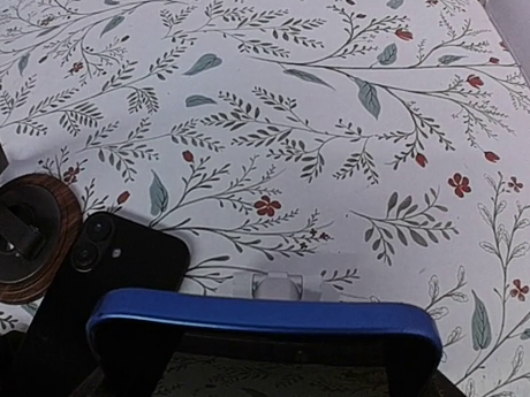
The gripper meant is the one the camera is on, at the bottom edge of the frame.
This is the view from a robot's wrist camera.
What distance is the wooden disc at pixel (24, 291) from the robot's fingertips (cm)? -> approximately 18.2cm
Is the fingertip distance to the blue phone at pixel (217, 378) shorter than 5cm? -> yep
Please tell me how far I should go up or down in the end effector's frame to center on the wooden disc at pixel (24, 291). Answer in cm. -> down by 6.1cm
